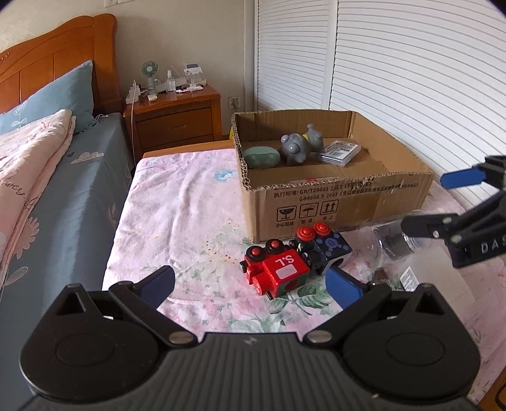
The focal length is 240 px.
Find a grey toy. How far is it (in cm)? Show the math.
Position in the image: (296, 149)
Edges: (296, 133), (307, 158)
Size in pixels = √((307 - 296)² + (158 - 133)²) = 27 px
Real size ≈ 4.2 cm
Depth = focal length × real size / size in pixels = 240 × 4.2 / 27 = 37.3 cm
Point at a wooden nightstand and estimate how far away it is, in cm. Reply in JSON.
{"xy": [180, 119], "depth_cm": 103.7}
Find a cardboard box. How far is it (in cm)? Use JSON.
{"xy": [385, 181], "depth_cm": 23.1}
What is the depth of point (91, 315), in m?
0.060
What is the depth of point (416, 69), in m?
0.399
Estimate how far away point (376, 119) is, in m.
0.602
